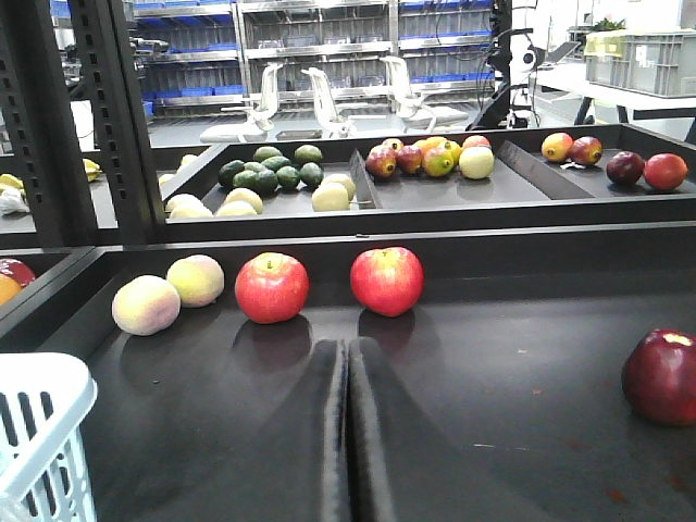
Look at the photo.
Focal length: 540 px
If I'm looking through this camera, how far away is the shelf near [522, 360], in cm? Approx. 61.3 cm
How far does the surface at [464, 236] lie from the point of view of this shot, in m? Approx. 0.800 m
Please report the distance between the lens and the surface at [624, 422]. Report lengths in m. Approx. 0.506 m
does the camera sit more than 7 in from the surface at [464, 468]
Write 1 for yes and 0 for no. 0
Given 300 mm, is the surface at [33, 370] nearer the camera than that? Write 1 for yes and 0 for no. 0
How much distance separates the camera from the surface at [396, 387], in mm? Approx. 95 mm
